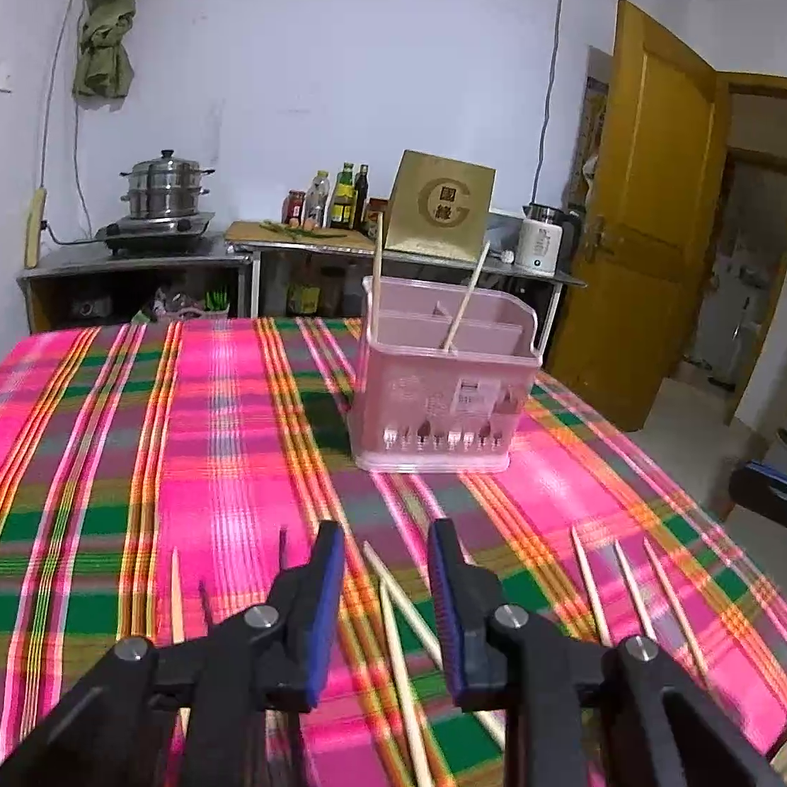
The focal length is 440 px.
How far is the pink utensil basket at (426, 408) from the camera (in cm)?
36.9
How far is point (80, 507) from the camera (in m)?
0.27
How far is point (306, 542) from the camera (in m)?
0.29
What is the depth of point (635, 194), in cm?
131.6
